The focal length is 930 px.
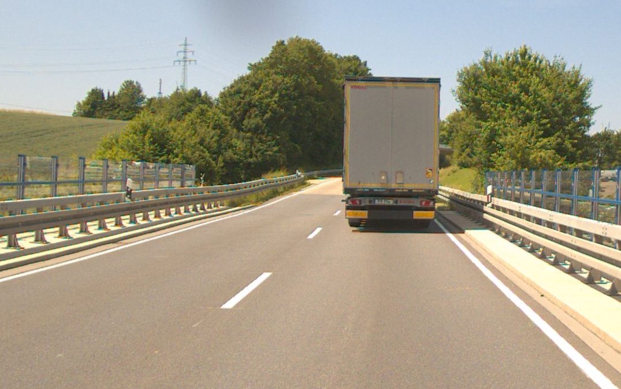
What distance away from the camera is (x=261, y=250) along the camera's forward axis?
19010 millimetres

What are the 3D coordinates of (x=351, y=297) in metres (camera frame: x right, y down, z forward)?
(0.51, 1.22, 11.62)

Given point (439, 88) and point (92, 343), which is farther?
point (439, 88)

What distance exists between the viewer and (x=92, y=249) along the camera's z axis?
1886 centimetres

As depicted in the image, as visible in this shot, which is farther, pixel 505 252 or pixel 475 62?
pixel 475 62

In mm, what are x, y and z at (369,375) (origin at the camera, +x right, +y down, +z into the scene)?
(452, 1313, 7121)

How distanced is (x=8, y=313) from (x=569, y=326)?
5.87 m

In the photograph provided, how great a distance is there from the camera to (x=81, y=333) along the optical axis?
9015 mm

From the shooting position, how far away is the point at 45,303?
11187mm

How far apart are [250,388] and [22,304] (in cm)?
512

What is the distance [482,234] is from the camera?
888 inches

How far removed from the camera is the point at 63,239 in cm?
1946

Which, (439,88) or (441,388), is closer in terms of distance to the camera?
(441,388)

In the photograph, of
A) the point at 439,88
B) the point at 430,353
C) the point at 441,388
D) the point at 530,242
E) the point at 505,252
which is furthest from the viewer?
the point at 439,88

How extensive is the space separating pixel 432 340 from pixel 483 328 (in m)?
0.82

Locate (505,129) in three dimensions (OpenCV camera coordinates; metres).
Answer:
(11.14, -3.56, 52.60)

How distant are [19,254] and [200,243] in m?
4.69

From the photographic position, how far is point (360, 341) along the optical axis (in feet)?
28.6

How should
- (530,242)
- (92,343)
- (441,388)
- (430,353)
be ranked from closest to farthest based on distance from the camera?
(441,388) → (430,353) → (92,343) → (530,242)

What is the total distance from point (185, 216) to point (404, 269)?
15721mm

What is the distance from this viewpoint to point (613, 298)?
1068 centimetres

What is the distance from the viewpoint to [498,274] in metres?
14.4

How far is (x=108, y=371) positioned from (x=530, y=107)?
48.6m
